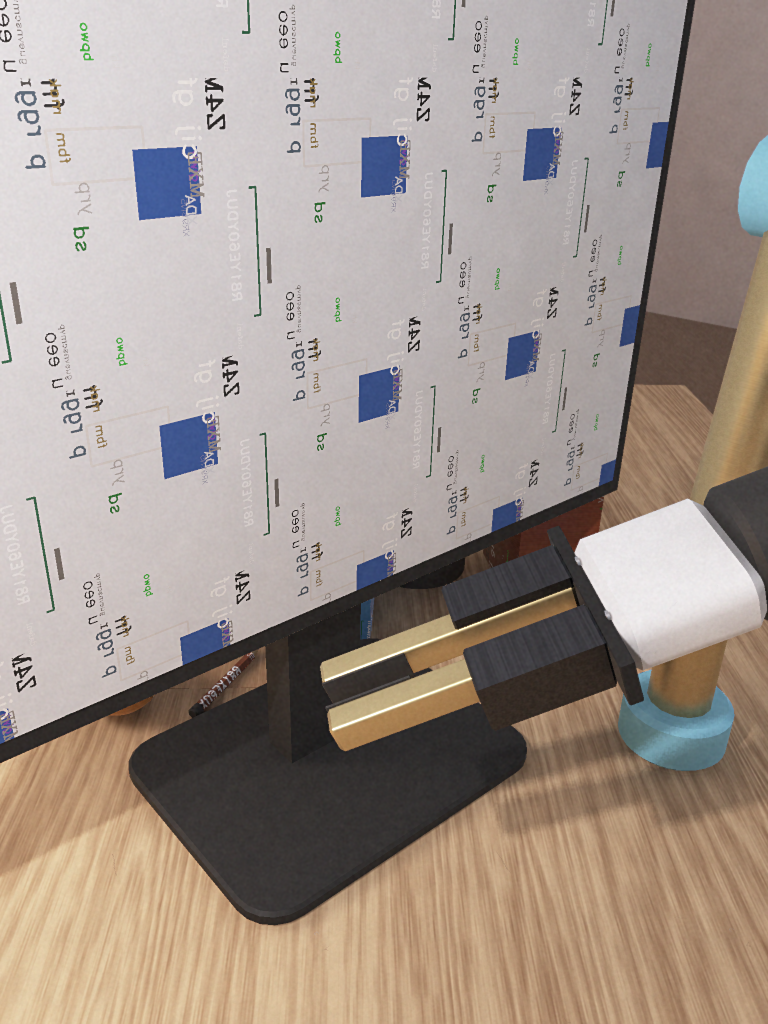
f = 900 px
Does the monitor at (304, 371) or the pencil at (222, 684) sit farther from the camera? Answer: The pencil.
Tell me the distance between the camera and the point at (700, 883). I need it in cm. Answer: Approx. 50.8 cm.
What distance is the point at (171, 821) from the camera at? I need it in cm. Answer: Approx. 52.7 cm.
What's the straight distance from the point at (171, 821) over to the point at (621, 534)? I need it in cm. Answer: Approx. 32.2 cm.
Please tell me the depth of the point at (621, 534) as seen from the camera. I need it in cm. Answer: Approx. 37.1 cm.
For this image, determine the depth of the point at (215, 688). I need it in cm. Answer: Approx. 63.8 cm.
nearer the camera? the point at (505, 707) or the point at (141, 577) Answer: The point at (505, 707).
